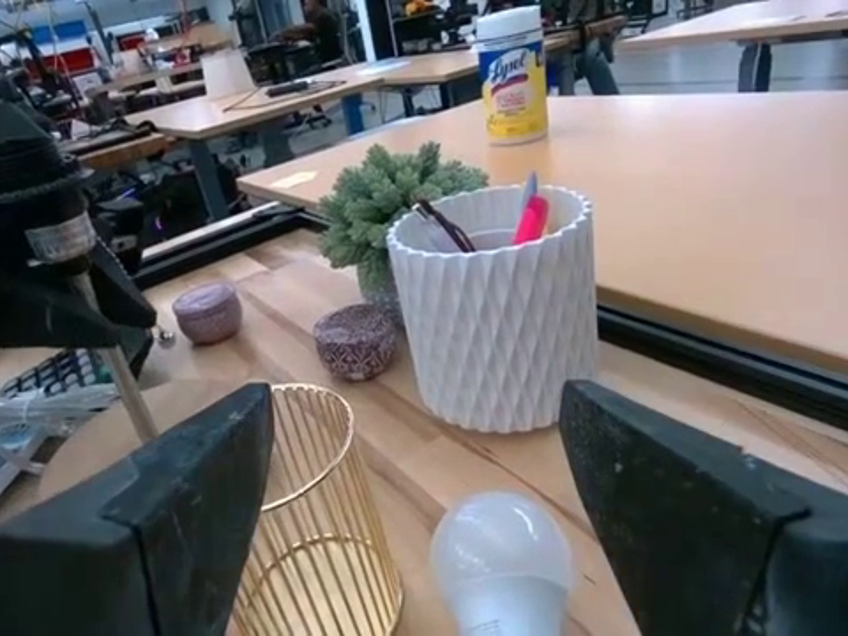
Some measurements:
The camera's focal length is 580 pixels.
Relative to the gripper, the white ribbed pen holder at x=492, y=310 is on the right.
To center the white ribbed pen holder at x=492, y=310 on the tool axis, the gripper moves 5.2 centimetres right and 4.7 centimetres down.
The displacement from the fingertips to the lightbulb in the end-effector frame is 4.0 centimetres right, 11.0 centimetres down and 7.6 centimetres forward.
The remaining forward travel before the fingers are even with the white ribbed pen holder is 18.9 centimetres.
